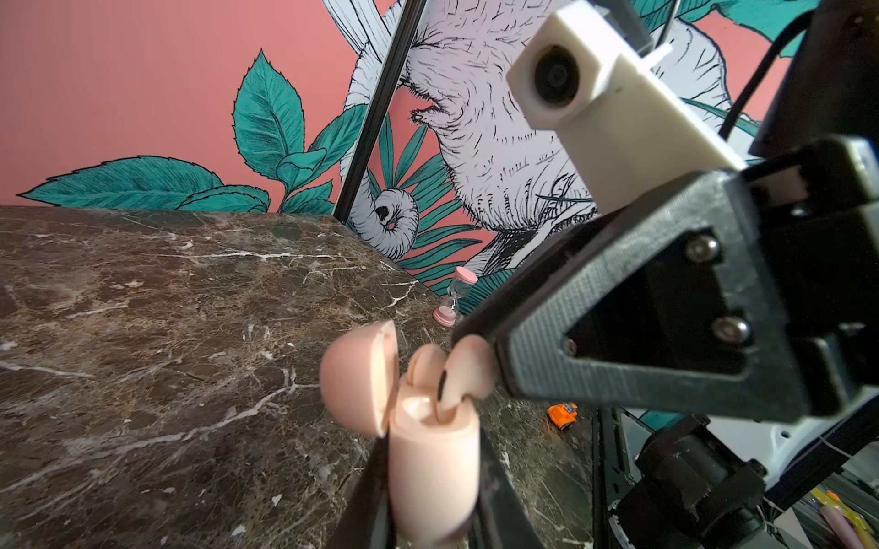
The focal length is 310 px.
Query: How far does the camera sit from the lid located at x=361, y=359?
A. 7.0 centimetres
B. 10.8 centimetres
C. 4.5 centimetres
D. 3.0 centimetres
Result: A
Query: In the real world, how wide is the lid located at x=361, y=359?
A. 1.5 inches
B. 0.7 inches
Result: B
